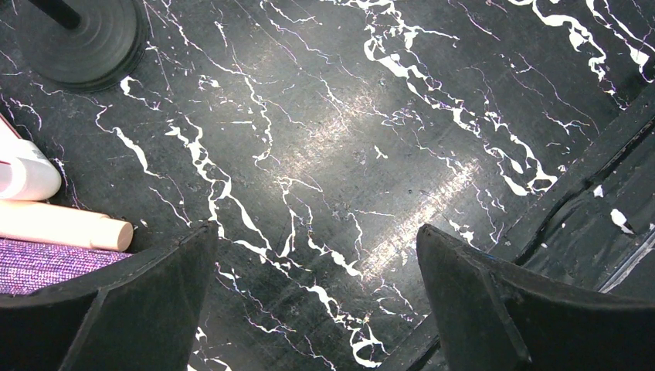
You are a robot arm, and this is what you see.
### Work out how far left or right the pink microphone located at (62, 224) is from the claw. In centimeters, please. Leave out the unit. Use signs: + is right.
-21

### Looking at the gripper, is the purple microphone located at (39, 263) off to its left or its right?
left

### how far ahead of the gripper tips is the pink microphone located at (62, 224) along its axis
In centimeters, please. Leave out the unit.
6

